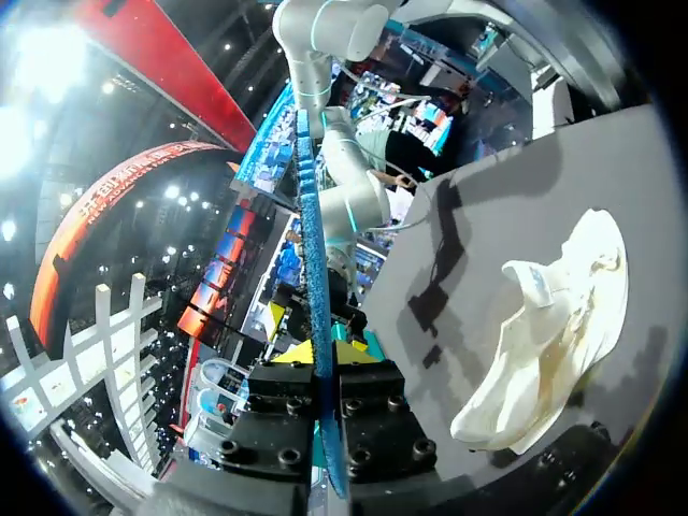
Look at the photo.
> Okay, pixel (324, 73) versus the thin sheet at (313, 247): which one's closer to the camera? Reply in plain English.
Between the thin sheet at (313, 247) and pixel (324, 73), the nearer to the camera turns out to be the thin sheet at (313, 247).
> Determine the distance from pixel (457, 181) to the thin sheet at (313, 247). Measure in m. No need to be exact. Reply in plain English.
Going straight from pixel (457, 181) to the thin sheet at (313, 247) covers 0.68 meters.
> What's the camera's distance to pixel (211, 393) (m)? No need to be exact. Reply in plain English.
Relative to the camera, pixel (211, 393) sits at a depth of 4.45 meters.
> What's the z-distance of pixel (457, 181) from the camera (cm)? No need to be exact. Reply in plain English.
The distance between the lens and pixel (457, 181) is 60 centimeters.
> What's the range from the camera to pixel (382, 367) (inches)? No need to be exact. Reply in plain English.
Looking through the camera, pixel (382, 367) is about 3 inches away.
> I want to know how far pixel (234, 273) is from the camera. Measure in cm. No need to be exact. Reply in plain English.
Pixel (234, 273) appears at a camera distance of 612 centimeters.
